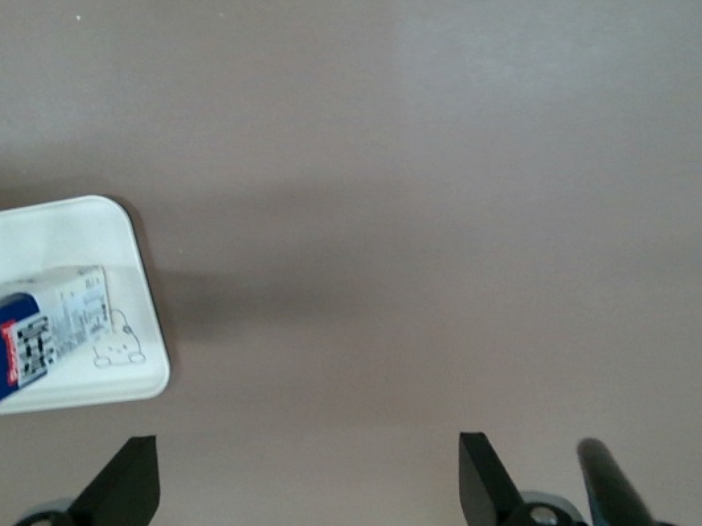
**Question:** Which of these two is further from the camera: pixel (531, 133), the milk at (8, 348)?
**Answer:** Pixel (531, 133).

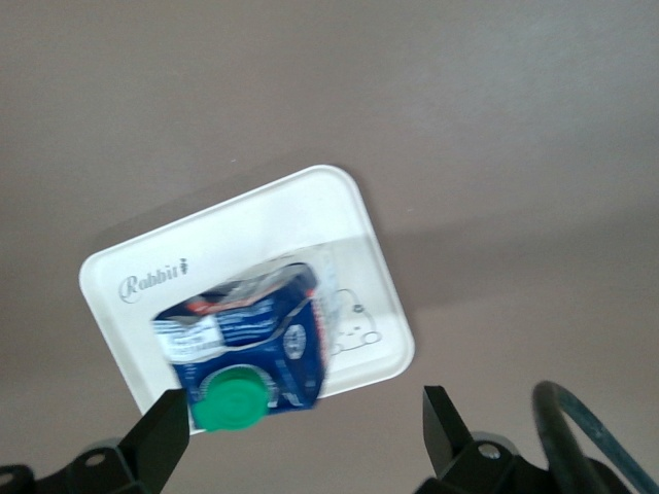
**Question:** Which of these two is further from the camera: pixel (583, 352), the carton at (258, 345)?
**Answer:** Pixel (583, 352).

